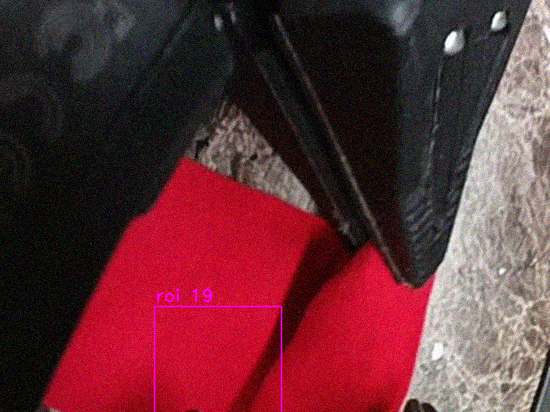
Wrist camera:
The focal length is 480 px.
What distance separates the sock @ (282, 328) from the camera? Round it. Around 13 centimetres.
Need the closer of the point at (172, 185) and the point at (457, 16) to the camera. The point at (457, 16) is nearer.
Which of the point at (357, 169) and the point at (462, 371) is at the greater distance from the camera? That would be the point at (462, 371).
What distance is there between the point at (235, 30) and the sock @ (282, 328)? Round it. Looks like 8 centimetres.
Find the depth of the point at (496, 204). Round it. 14 centimetres from the camera.
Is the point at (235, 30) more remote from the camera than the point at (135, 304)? No.
